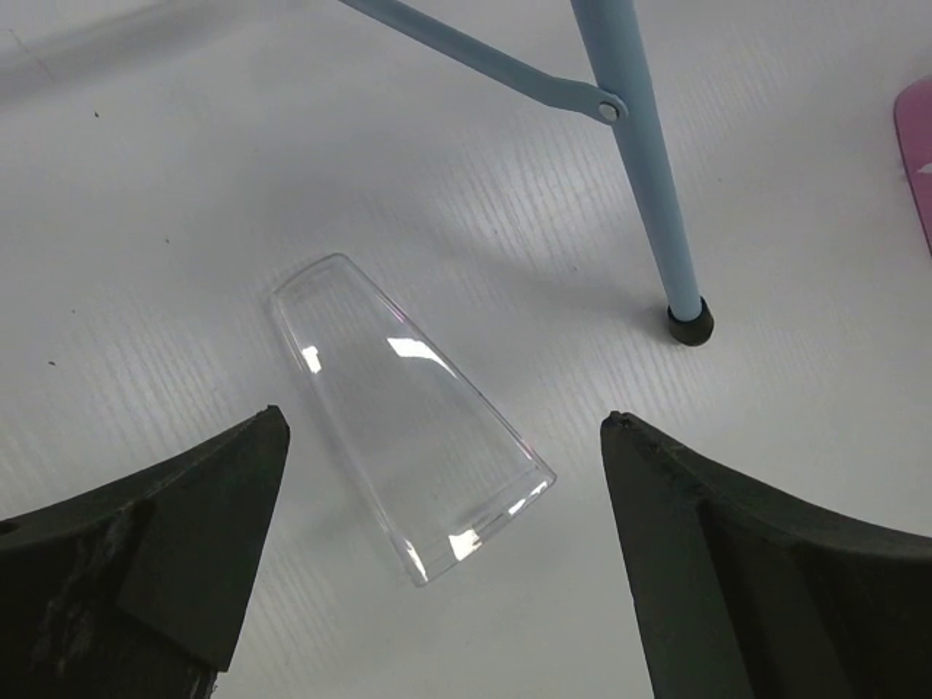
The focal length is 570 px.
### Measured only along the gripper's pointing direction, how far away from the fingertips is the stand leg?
Around 0.064 m to go.

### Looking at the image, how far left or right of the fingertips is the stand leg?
Close to 0.039 m right.

